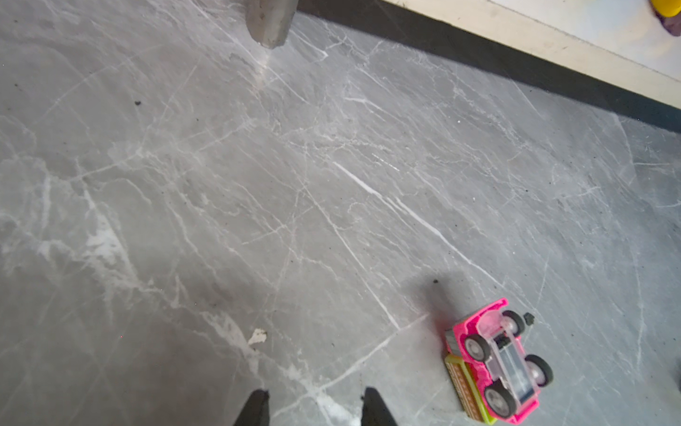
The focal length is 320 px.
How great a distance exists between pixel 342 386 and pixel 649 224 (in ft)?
0.998

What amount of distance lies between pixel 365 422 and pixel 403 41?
0.218m

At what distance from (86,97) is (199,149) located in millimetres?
50

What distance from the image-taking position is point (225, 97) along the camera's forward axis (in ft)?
0.517

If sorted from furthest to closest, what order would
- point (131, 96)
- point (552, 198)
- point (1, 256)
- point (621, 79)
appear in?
point (552, 198)
point (621, 79)
point (131, 96)
point (1, 256)

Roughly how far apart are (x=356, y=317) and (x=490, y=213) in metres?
0.117

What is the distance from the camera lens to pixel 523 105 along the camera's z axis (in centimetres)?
26.4

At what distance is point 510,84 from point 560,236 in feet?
0.380

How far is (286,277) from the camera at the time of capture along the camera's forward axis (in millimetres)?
145

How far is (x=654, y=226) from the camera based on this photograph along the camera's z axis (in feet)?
0.958

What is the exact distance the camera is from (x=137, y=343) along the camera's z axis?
0.113 m

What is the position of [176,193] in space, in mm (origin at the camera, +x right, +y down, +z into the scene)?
(-73, -8, 135)

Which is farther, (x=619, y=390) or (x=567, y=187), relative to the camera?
(x=567, y=187)

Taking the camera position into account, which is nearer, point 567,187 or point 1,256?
point 1,256

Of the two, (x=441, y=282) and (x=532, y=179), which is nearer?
(x=441, y=282)

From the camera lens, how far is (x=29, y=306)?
10.3 cm

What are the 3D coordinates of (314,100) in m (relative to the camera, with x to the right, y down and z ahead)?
(-0.016, -0.059, 0.180)

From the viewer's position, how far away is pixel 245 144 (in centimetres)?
15.5

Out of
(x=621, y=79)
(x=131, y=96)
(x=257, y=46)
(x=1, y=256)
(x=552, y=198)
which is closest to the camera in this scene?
(x=1, y=256)

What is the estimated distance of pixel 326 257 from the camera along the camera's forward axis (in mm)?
156

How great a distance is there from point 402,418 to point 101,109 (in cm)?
18.9

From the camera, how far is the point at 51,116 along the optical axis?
0.123 m

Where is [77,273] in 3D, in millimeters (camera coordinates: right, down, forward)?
(-100, 21, 112)
